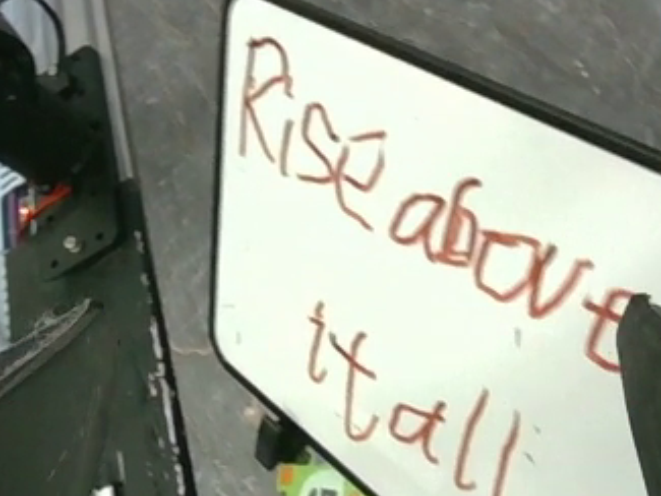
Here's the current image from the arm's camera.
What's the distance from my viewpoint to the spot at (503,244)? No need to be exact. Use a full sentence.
The spot at (503,244) lies at roughly 31 cm from the camera.
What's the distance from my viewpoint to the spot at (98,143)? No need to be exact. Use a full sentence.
The spot at (98,143) lies at roughly 64 cm from the camera.
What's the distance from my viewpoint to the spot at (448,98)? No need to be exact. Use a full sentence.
The spot at (448,98) lies at roughly 31 cm from the camera.
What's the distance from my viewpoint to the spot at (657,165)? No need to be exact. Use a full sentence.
The spot at (657,165) lies at roughly 25 cm from the camera.
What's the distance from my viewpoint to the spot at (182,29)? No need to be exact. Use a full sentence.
The spot at (182,29) lies at roughly 66 cm from the camera.
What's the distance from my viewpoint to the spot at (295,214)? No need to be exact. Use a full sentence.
The spot at (295,214) lies at roughly 40 cm from the camera.
